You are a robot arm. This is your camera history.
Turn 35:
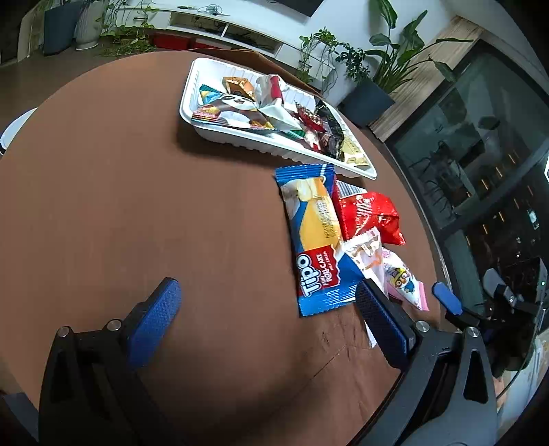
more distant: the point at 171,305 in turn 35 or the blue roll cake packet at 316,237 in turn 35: The blue roll cake packet at 316,237 in turn 35.
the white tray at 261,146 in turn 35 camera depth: 20.9 cm.
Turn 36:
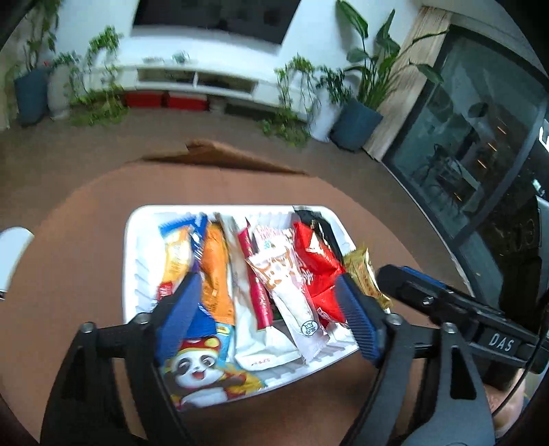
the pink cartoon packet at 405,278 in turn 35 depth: 18.0 cm.
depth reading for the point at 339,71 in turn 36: 154.4 cm.
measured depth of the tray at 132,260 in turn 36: 16.0 cm.
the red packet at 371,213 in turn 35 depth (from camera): 20.0 cm.
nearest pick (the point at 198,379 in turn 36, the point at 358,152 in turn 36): The point at 198,379 in turn 36.
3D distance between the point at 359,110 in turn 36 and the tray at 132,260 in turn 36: 208.1 cm.
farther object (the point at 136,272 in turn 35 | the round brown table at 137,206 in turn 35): The round brown table at 137,206 in turn 35.
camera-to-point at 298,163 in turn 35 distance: 24.8 cm.
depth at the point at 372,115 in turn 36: 169.2 cm.
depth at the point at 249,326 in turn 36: 15.8 cm.
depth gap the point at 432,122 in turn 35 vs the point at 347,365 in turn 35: 171.9 cm.
